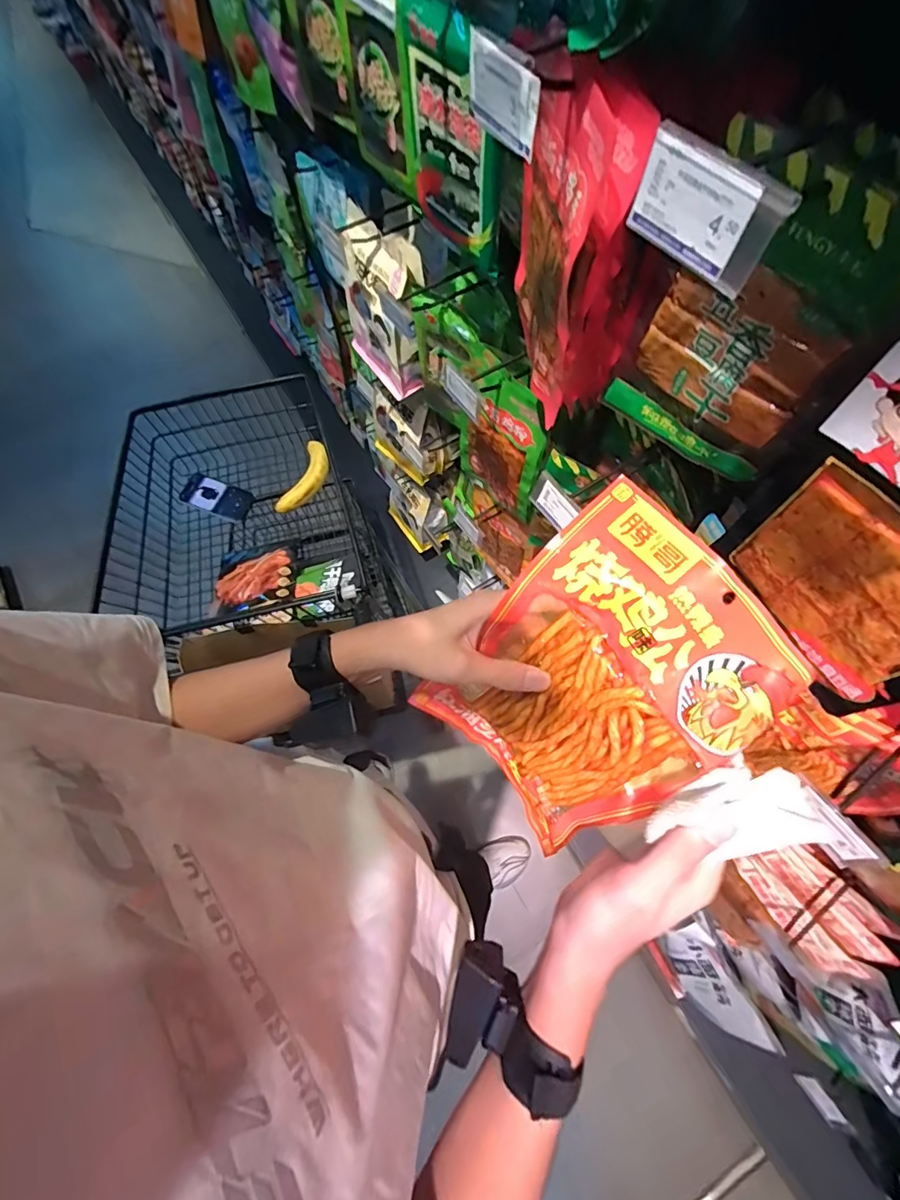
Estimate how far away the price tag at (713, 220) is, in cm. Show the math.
Endpoints: (658, 125), (792, 214)
Actual span ≈ 8.0 cm
Span in pixels = sqrt((792 - 658)^2 + (214 - 125)^2) = 161 px
Focal length ≈ 480 px
Depth = focal length * actual span / span in pixels = 480 * 8.0 / 161 = 23.9 cm
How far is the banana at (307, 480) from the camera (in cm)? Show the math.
Endpoints: (321, 442), (283, 514)
Actual span ≈ 17.7 cm
Span in pixels = sqrt((321 - 283)^2 + (514 - 442)^2) = 81 px
Depth = focal length * actual span / span in pixels = 480 * 17.7 / 81 = 104.9 cm
